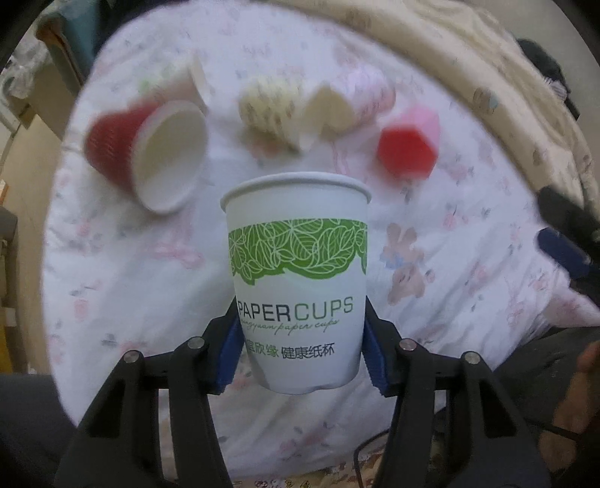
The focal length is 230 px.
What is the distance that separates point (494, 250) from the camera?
0.700 feet

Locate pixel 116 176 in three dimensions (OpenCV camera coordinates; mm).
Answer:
(-143, -49, 131)

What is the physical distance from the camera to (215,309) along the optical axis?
0.533 feet

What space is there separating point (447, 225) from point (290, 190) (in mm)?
217

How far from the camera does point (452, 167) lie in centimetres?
24.3

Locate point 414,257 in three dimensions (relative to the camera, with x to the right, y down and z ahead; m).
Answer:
(0.107, 0.015, 0.201)

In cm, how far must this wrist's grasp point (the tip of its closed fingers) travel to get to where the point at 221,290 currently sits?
7.2

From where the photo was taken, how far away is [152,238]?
169 mm

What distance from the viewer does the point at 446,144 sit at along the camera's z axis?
0.25m

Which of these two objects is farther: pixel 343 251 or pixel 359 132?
pixel 359 132

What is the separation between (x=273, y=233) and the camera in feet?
0.26

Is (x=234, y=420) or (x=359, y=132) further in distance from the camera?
(x=359, y=132)

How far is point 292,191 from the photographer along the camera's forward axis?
7.9 cm

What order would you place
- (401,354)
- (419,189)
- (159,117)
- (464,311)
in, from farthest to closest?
1. (419,189)
2. (464,311)
3. (159,117)
4. (401,354)

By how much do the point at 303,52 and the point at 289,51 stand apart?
0.02 meters

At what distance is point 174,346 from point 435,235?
0.26 metres

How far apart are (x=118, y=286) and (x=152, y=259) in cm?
4.2

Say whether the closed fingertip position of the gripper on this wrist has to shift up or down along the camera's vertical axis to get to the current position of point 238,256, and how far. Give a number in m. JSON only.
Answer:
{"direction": "up", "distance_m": 0.029}

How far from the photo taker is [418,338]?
0.570 feet

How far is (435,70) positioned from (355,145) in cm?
27.9

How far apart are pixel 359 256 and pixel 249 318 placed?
51 mm

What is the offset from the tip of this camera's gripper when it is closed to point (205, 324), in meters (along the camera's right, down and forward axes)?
(-0.072, 0.029, 0.026)

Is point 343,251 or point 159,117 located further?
point 159,117

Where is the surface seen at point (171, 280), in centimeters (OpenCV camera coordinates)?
(-10.3, 3.2, 16.1)

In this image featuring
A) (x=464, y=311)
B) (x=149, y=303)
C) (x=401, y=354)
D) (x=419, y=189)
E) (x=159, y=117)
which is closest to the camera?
(x=401, y=354)

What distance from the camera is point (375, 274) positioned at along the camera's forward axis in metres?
0.19

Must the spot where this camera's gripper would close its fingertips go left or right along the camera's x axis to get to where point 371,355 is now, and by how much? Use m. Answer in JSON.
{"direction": "right", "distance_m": 0.029}
